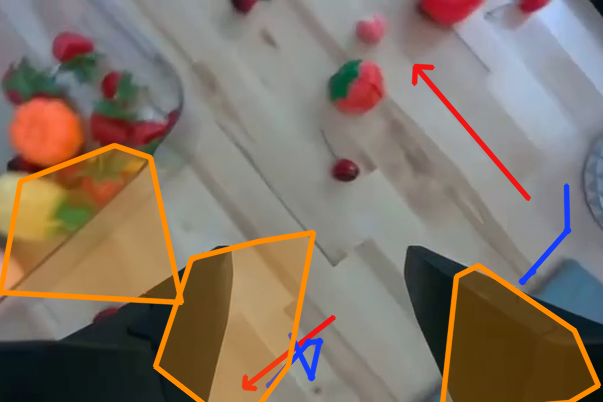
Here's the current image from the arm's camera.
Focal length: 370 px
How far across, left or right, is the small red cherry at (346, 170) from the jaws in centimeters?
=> Around 3.5cm to the right.
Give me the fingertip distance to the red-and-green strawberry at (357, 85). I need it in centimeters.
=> Around 21.8cm, I'd say.
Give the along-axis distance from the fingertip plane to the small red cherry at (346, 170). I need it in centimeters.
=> That'd be 20.5cm.
